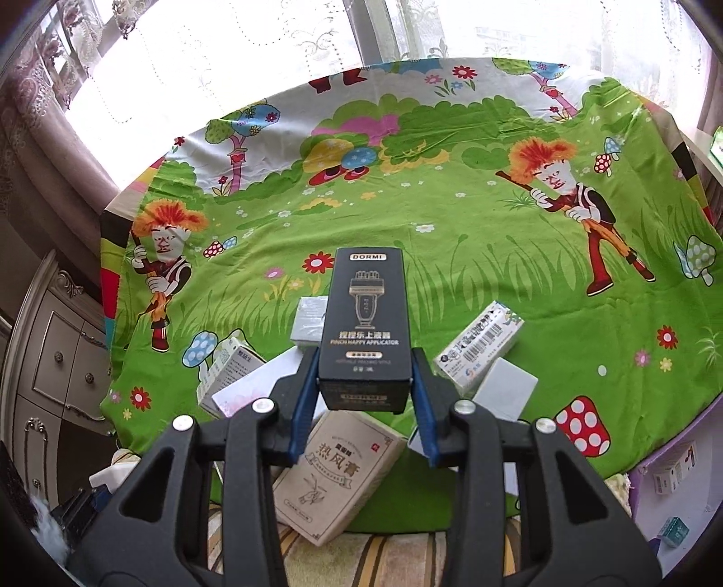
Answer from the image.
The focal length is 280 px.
Depth check: is the spot at pixel (x=191, y=353) in front of the DORMI box at pixel (x=366, y=325) from the camera's point of view?
No.

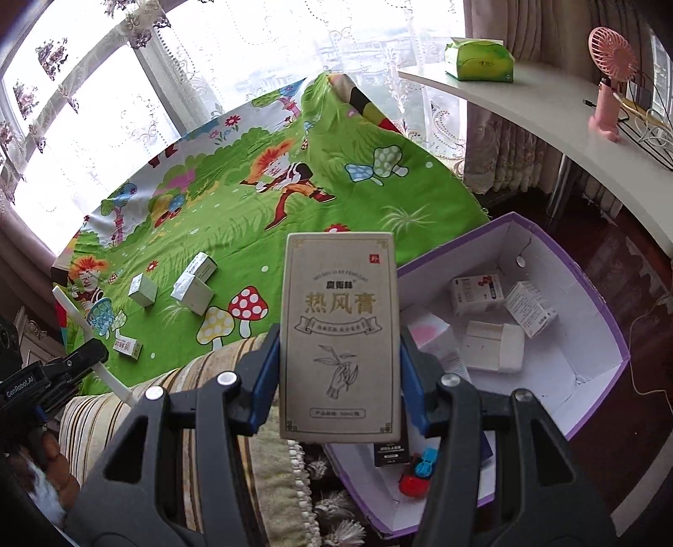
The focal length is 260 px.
Depth check: is the spot at pixel (x=189, y=187) in front of the green tissue pack at pixel (x=480, y=59) from the camera's point of view?
No.

